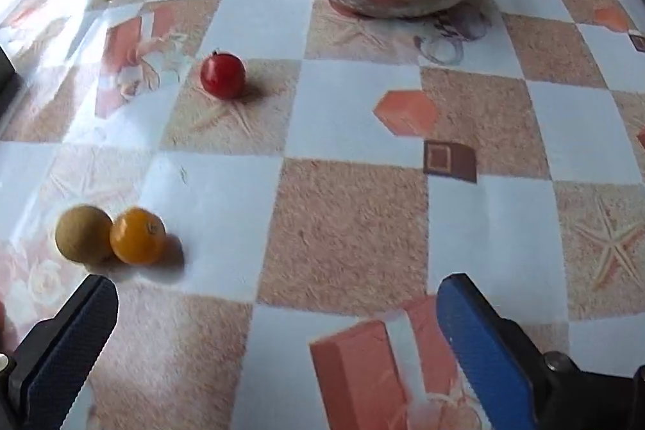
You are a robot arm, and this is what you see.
<question>The arm must reach the red tomato at (222, 73), starting from the tan fruit at (84, 227); which direction across the image is that, right or left?</question>
<answer>right</answer>
<question>In a list sorted by increasing x-coordinate, would an object exactly at the image centre come before or after the red tomato at (222, 73)?</question>
<answer>after</answer>
